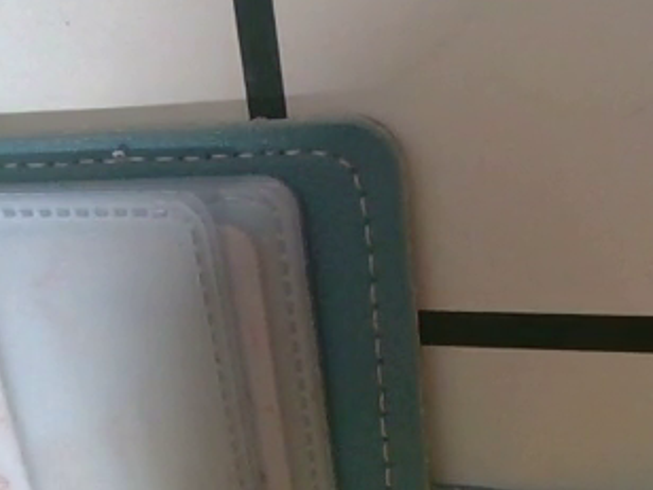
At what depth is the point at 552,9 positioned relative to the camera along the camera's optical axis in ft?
0.227

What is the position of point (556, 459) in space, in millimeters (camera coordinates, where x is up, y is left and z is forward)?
(-22, -23, 84)

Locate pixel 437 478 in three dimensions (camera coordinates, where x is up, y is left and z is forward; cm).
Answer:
(-2.5, -1.2, 8.9)

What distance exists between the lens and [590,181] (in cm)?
7.3

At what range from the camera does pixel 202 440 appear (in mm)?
87

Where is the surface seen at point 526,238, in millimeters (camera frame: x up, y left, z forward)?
(1, -18, 77)

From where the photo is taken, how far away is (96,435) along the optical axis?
0.090m

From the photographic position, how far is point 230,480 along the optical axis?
0.088 m

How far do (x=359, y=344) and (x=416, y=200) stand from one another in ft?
0.050

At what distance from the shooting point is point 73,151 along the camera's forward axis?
0.086 meters

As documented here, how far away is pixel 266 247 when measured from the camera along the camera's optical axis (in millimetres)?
79

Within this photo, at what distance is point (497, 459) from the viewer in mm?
86

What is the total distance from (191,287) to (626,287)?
0.134ft

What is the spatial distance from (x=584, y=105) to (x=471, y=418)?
34 millimetres

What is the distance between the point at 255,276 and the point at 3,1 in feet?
0.123

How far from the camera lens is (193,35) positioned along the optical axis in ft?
0.260
